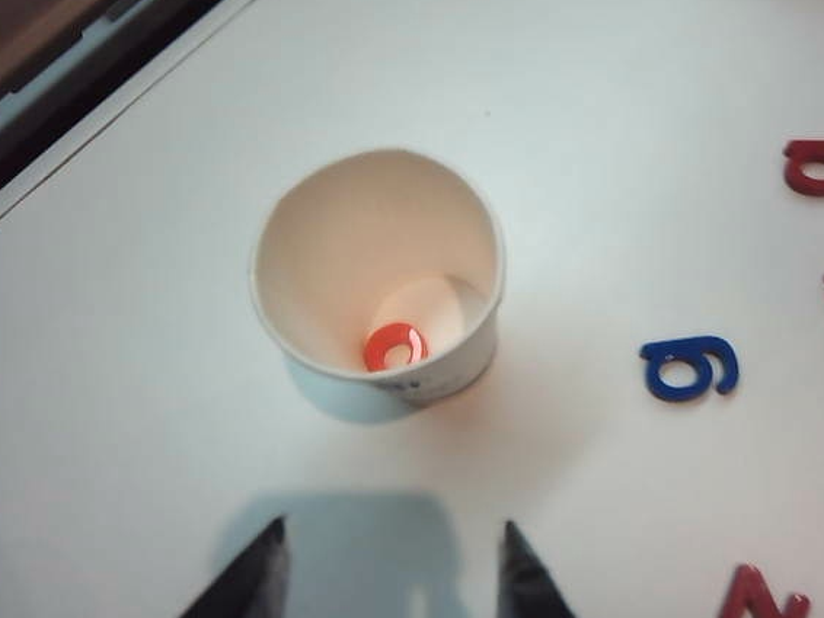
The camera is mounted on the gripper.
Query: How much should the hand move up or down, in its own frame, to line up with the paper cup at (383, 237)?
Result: 2.1 cm down
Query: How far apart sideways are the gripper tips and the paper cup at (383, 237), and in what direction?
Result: 1.8 cm left
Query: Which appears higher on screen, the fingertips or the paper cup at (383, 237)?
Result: the paper cup at (383, 237)
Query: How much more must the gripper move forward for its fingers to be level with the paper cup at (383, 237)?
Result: 14.9 cm
